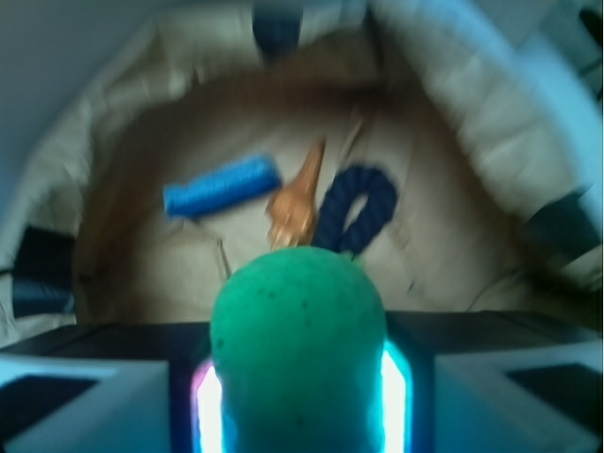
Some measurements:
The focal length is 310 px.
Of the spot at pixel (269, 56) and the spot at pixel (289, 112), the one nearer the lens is the spot at pixel (269, 56).
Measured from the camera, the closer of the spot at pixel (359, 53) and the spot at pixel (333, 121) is the spot at pixel (359, 53).
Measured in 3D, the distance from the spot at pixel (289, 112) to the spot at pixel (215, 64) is 73 mm.
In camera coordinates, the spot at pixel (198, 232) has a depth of 210 mm.
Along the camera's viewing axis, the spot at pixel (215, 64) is 144 mm out.
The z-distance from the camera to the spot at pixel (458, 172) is 192 mm.
